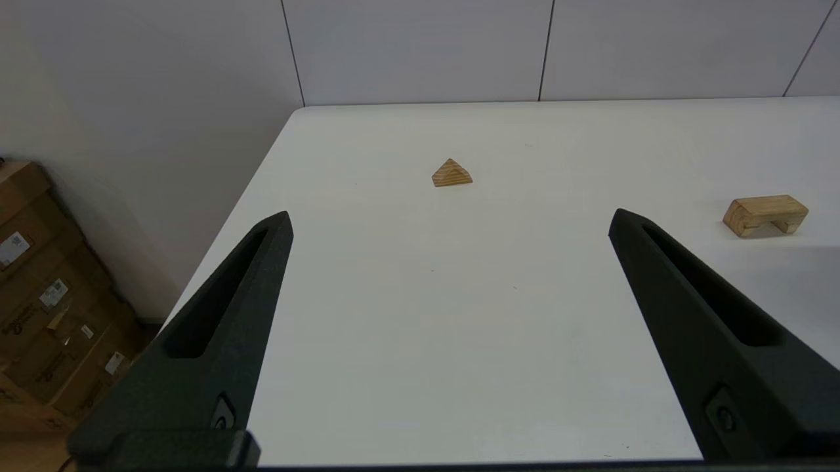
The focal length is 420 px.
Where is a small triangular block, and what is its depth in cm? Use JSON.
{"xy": [450, 176], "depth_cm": 52.5}
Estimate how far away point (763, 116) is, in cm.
65.2
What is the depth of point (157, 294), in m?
1.153
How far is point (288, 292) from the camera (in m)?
0.395
